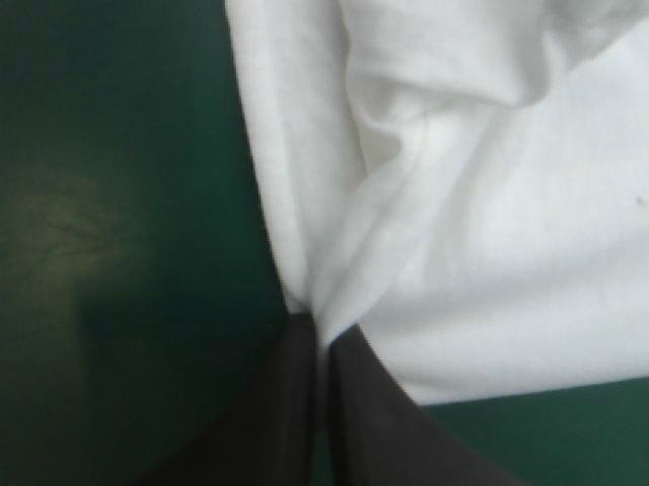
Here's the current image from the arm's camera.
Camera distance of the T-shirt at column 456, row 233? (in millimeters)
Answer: 112 mm
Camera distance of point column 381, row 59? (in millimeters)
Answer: 104 mm
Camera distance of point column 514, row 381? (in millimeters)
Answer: 119 mm
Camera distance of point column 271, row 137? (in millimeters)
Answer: 107 mm
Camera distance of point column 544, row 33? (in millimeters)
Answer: 106 mm
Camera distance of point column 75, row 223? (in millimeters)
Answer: 106 mm
